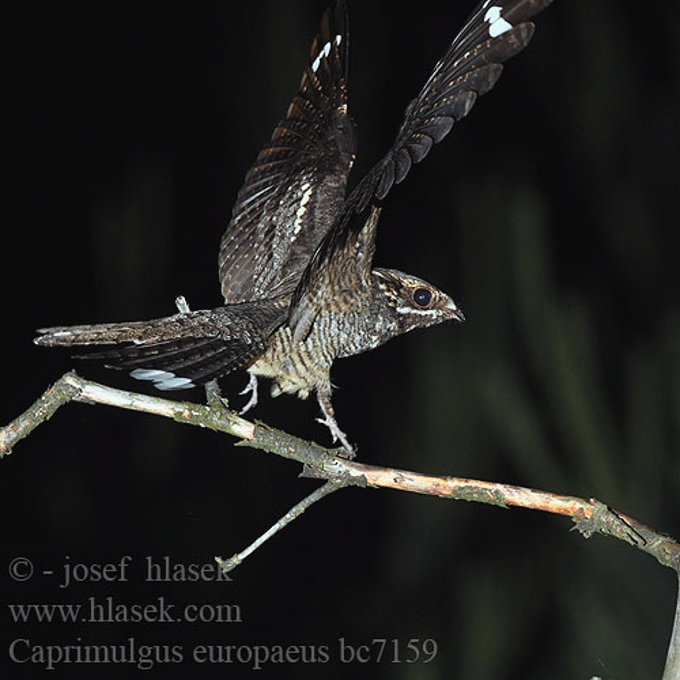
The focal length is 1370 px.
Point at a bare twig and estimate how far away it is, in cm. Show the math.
Location: (279, 525)
Edges: (222, 569), (340, 482)
Apparent size = sqrt((340 - 222)^2 + (569 - 482)^2) = 147 px
Real size ≈ 8.8 cm
Depth = focal length * real size / apparent size = 1370 * 8.8 / 147 = 82.0 cm
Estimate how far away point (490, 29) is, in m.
0.856
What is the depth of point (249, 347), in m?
0.935
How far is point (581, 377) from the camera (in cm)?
104.2
